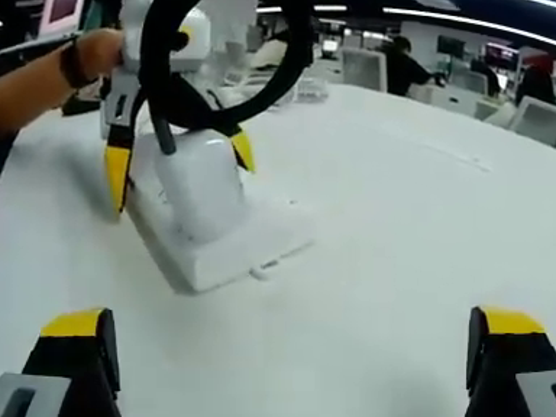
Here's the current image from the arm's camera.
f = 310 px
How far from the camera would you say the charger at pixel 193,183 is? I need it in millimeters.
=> about 155 millimeters
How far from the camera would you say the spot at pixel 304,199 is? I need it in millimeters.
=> about 288 millimeters
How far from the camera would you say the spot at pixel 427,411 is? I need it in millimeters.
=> about 110 millimeters
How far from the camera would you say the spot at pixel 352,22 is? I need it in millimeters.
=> about 4545 millimeters
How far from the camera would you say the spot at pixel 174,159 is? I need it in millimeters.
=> about 148 millimeters
